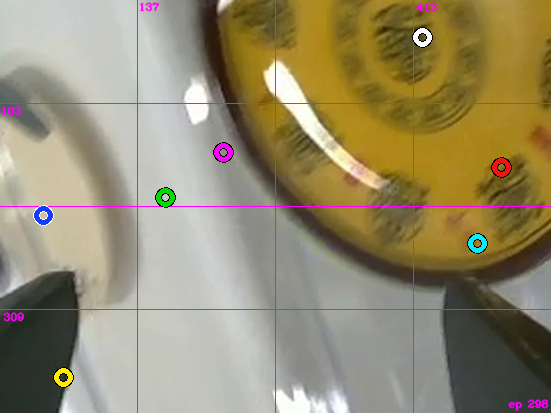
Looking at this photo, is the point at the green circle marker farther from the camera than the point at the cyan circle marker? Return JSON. {"result": true}
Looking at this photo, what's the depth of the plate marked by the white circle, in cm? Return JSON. {"result_cm": 22.7}
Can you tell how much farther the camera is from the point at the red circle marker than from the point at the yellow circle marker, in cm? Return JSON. {"result_cm": 7.7}
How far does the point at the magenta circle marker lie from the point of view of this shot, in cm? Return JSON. {"result_cm": 35.2}
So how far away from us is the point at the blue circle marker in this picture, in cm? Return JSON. {"result_cm": 50.9}
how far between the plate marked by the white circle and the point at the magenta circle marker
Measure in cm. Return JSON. {"result_cm": 14.4}
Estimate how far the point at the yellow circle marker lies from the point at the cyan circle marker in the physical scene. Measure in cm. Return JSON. {"result_cm": 13.5}
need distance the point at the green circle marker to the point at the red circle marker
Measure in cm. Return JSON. {"result_cm": 21.5}
